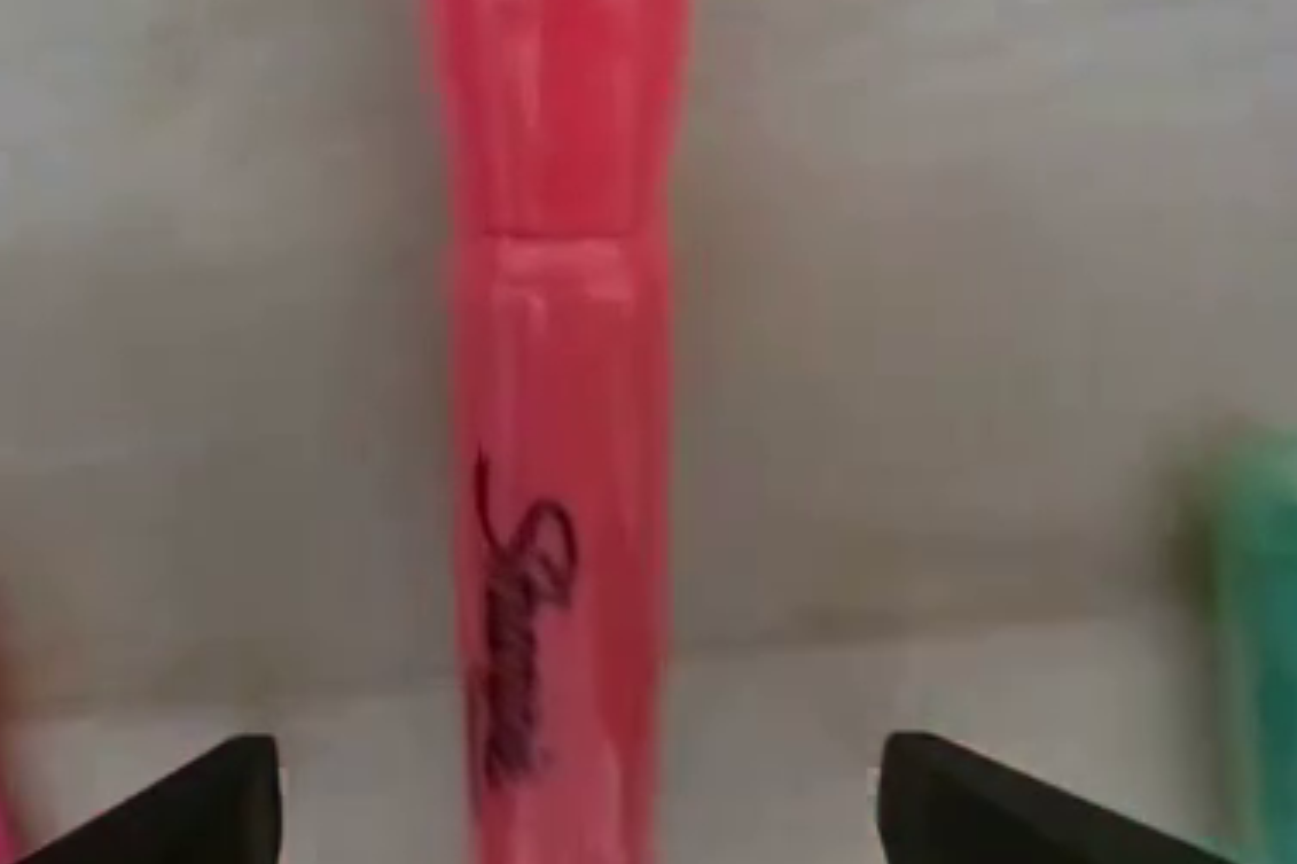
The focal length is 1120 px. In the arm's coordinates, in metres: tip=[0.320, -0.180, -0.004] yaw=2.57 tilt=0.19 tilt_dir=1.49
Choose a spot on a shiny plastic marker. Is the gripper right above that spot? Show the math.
Shiny plastic marker: at (555, 36)
Going straight down, the gripper lands at: (594, 794)
Error right in the picture ≈ -0.006 m
Error up in the picture ≈ 0.066 m
Picture right, in the arm's axes = (cos(yaw), sin(yaw)) = (cos(2.57), sin(2.57)) = (-0.841, 0.541)
Picture up, in the arm's axes = (-sin(yaw), cos(yaw)) = (-0.541, -0.841)
Move = error right × picture right + error up × picture up = -0.006 × (-0.841, 0.541) + 0.066 × (-0.541, -0.841) = (-0.031, -0.059) m
Goal = tip + move = (0.320, -0.180) + (-0.031, -0.059) = (0.289, -0.239) m
Length of the move = √((-0.031)² + (-0.059)²) = 0.067 m
Lined up (within 0.02 m)? 0.067 ≥ 0.02, so no
